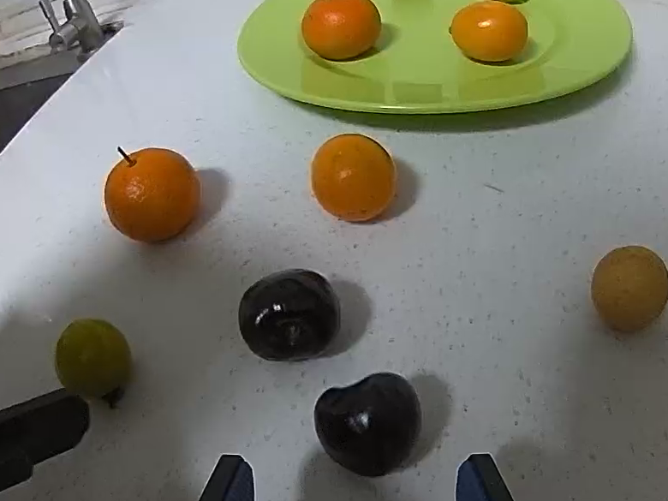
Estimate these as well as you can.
depth from camera for the green plate Close to 239 millimeters.
Tell me if the near-black fruit at 368,422 is wider than 40 millimeters. (yes/no) No
Not the pixel distance, the real one: how far is the near-black fruit at 368,422 from the green plate at 415,70? Roughly 188 millimeters in a straight line.
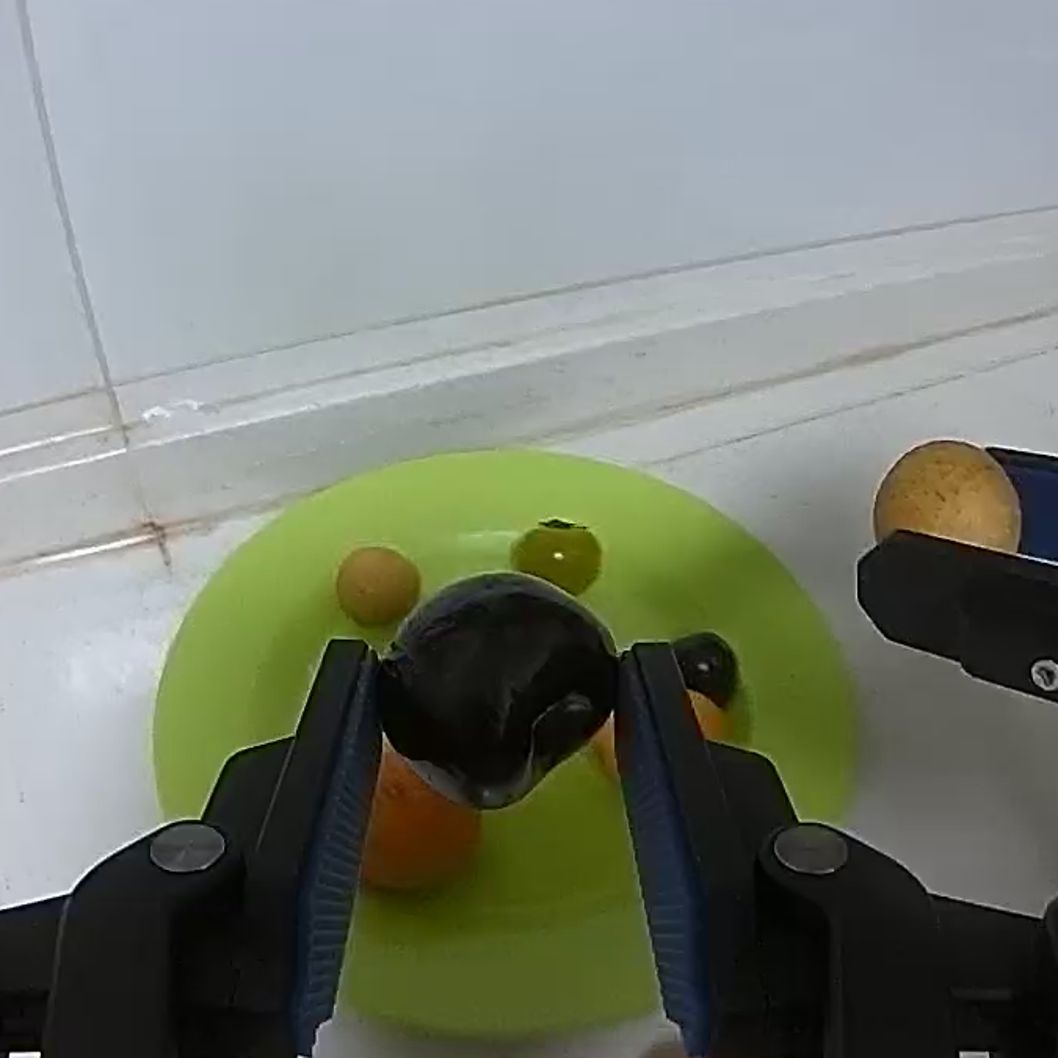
depth from camera for the green plate Close to 233 millimeters.
Tell me if the dark fruit at 503,673 is wider than 14 millimeters. (yes/no) Yes
Not the pixel distance, the real one: how far is the green plate at 538,941 from the small tan fruit at 947,488? Roughly 169 millimeters in a straight line.
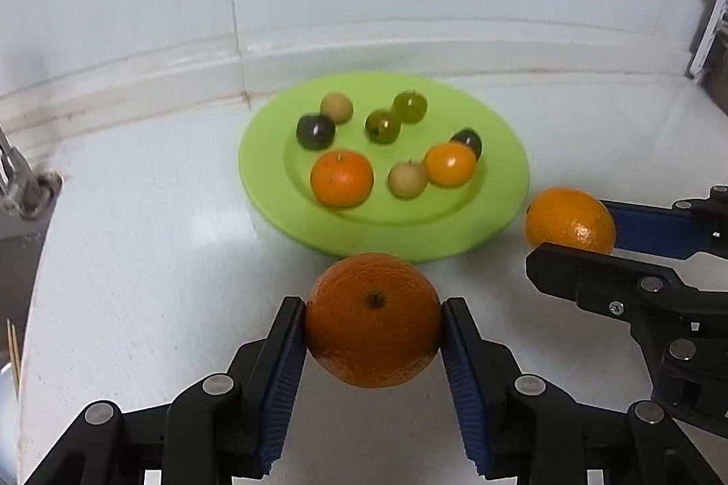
depth from camera for the large orange at 372,321 Close to 100 millimeters.
Tell me if the large orange at 372,321 is wider than 80 millimeters. (yes/no) No
Not the pixel distance, the real one: how far is the green plate at 435,224 from the large orange at 372,321? Roughly 169 millimeters in a straight line.
